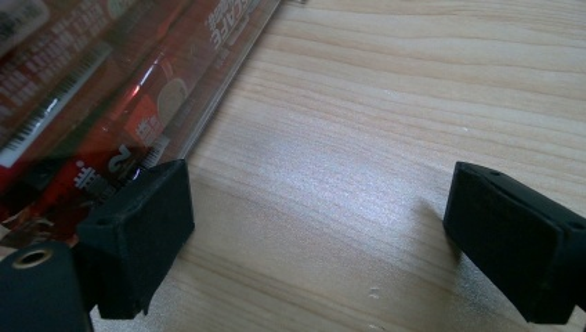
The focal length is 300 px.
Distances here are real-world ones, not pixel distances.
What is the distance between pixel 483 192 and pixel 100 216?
0.304 ft

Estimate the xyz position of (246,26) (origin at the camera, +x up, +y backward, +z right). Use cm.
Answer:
(7.2, -15.5, -2.4)

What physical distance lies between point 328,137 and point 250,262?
6.3 centimetres

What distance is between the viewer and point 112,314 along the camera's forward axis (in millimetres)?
66

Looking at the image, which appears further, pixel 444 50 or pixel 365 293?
pixel 444 50

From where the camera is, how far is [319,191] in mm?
129

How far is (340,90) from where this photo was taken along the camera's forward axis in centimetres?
14.6

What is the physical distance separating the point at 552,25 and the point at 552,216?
0.151 metres

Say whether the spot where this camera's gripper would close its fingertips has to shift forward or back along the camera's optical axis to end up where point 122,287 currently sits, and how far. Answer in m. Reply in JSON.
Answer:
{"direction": "back", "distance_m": 0.049}

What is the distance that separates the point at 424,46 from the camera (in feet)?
0.507

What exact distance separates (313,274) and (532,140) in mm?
111

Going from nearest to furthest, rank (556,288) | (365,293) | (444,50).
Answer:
1. (556,288)
2. (365,293)
3. (444,50)

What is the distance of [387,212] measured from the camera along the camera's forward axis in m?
0.123

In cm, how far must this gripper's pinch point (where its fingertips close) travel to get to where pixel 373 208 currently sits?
3.0

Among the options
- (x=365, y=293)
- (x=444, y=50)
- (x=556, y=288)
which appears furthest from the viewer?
(x=444, y=50)

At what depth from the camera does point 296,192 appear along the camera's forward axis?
0.423 feet

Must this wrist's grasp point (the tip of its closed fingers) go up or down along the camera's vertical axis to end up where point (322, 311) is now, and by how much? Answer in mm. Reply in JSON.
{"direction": "down", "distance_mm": 47}

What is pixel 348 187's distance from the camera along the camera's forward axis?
0.128 m

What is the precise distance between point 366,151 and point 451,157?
3.6 centimetres

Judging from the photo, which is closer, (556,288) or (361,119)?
(556,288)

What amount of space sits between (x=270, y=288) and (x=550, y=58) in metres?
0.172

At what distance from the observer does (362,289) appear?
0.112m

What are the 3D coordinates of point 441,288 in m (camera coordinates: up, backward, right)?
(-0.046, -0.111, 0.055)

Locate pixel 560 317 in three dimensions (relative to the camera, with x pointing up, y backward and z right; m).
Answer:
(-0.033, -0.064, 0.058)

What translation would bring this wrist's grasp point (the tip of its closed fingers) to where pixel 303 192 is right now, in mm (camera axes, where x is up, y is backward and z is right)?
(-5, -16, -4)

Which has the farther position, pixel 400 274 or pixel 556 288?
pixel 400 274

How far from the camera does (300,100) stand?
14.5cm
